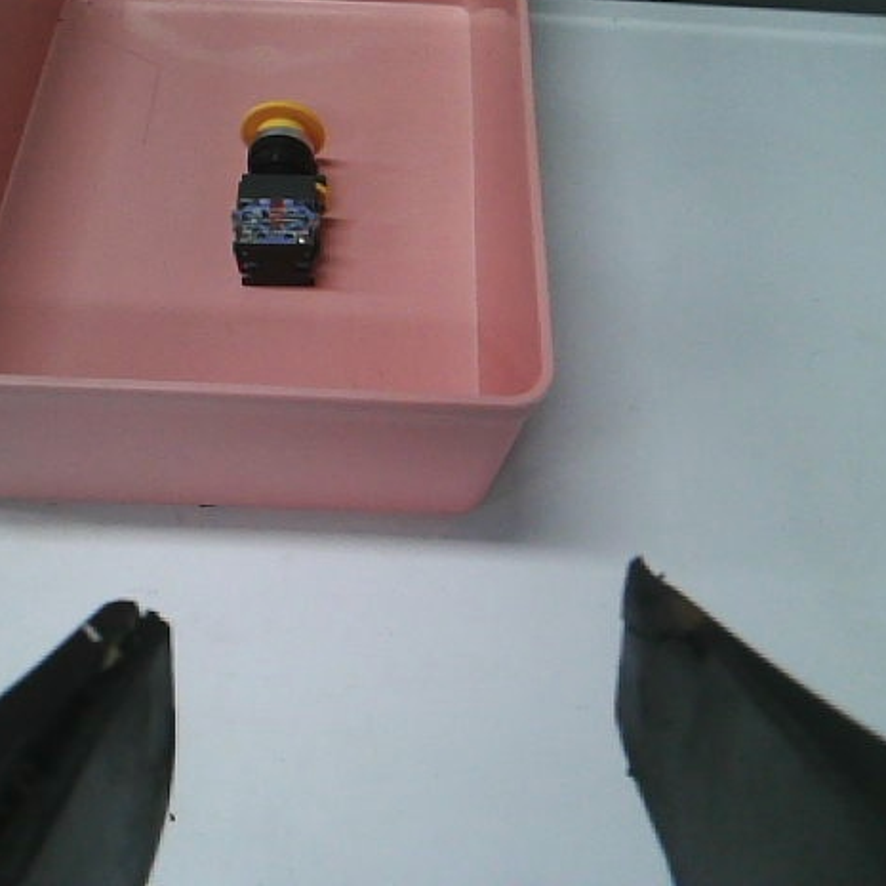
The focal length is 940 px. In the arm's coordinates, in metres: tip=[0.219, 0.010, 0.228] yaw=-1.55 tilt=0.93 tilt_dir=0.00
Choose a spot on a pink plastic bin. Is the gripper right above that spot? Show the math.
Pink plastic bin: at (10, 303)
Spot straight below the gripper: (386, 876)
Gap right in the picture ≈ -0.157 m
Gap up in the picture ≈ 0.221 m
Picture right, in the arm's axes = (cos(yaw), sin(yaw)) = (cos(-1.55), sin(-1.55)) = (0.021, -1.000)
Picture up, in the arm's axes = (-sin(yaw), cos(yaw)) = (1.000, 0.021)
Move = gap right × picture right + gap up × picture up = -0.157 × (0.021, -1.000) + 0.221 × (1.000, 0.021) = (0.218, 0.162) m
Target = tip + move = (0.219, 0.010) + (0.218, 0.162) = (0.437, 0.172) m
Distance to move = √(0.218² + 0.162²) = 0.272 m
Lined up (within 0.02 m)? 0.272 ≥ 0.02, so no
